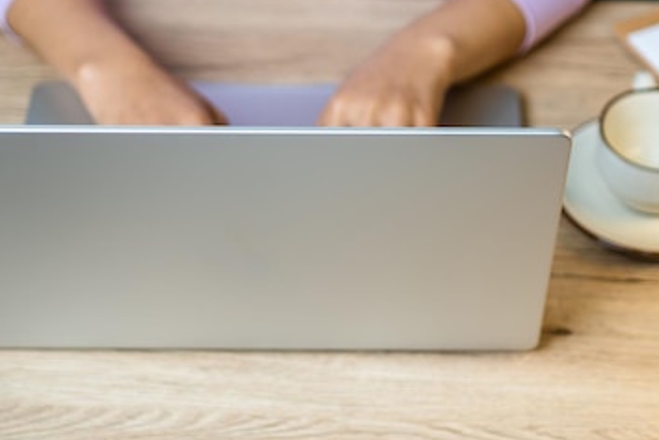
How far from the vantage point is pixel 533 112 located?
0.91m

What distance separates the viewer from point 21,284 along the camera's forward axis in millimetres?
710

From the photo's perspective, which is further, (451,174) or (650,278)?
(650,278)

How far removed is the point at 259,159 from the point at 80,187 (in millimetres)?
104

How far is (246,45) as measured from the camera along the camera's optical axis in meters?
0.97

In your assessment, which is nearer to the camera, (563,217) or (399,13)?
(563,217)

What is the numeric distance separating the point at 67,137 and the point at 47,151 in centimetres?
2

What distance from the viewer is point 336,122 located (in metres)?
0.85

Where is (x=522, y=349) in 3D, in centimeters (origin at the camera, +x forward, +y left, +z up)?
(74, -13, -8)

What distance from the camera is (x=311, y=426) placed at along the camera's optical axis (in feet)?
2.31

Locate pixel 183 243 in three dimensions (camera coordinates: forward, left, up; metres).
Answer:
(0.67, 0.08, -0.01)

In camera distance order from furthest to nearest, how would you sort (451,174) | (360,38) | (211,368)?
1. (360,38)
2. (211,368)
3. (451,174)

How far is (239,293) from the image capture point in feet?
2.31

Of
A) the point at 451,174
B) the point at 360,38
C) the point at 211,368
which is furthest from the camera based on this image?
the point at 360,38

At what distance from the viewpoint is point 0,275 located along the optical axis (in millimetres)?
704

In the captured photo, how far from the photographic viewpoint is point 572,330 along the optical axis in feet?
2.47

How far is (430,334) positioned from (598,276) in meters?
0.14

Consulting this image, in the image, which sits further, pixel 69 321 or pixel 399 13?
pixel 399 13

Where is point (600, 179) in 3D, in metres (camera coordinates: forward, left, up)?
(0.83, -0.20, 0.03)

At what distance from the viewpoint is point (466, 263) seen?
0.68 meters

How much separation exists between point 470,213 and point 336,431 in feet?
0.53

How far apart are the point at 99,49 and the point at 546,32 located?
0.38 m

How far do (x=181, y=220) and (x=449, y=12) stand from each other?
0.38m
